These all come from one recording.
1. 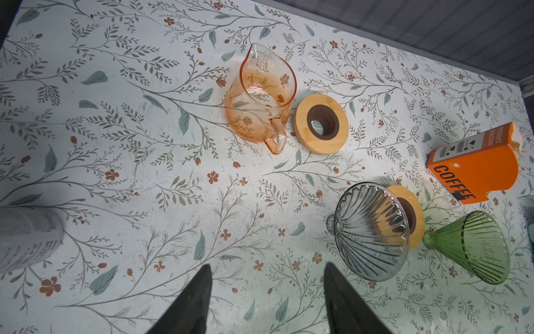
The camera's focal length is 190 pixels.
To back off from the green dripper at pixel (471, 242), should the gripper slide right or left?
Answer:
Left.
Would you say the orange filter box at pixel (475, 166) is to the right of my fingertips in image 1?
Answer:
Yes.
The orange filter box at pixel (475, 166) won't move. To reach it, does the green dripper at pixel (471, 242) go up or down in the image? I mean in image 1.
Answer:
Up.
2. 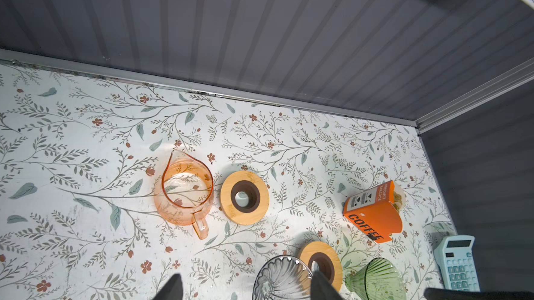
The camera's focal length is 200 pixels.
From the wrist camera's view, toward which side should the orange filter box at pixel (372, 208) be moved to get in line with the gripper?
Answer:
Left.
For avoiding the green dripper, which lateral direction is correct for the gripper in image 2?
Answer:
Left.
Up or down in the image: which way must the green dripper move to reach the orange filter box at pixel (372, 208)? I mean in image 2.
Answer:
Up.
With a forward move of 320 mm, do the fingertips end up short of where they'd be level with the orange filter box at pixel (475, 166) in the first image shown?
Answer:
No.
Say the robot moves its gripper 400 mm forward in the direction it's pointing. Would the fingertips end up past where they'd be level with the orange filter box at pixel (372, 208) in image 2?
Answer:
Yes.
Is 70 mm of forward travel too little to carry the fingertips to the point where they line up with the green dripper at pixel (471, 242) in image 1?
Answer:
Yes.
